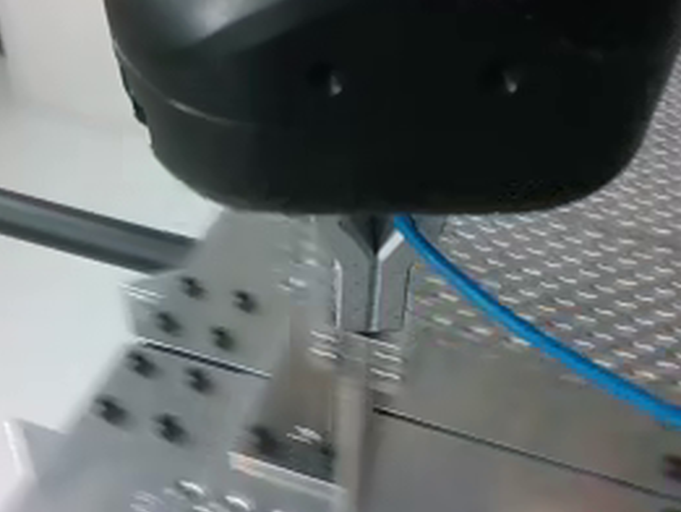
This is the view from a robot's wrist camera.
**distance from camera to point [272, 395] (m)? Tell me briefly.**
The depth of point [272, 395] is 0.362 m.

**In this image, which is closer: point [37, 77] or point [606, 212]? Tell me briefly.**
Measured from the camera, the closer of point [37, 77] and point [606, 212] is point [606, 212].

**Point [468, 348] is how far from the camera (m)? Tell me briefly.**
The distance from the camera to point [468, 348] is 0.403 m.

**i need the depth for point [677, 445]
(in m) Tell me briefly.**
Point [677, 445] is at a depth of 0.364 m.

**How far from the camera would you say point [189, 340] is (m)? Tell me briefly.**
The estimated depth of point [189, 340] from the camera is 0.391 m.

**What's the distance to point [191, 335] from the camera position (m)? Tell me briefly.**
The range from the camera to point [191, 335] is 0.394 m.

**What distance separates point [191, 335] from point [677, 445] (m)? Tell me briefly.**
The direct distance between point [191, 335] and point [677, 445] works out to 0.233 m.

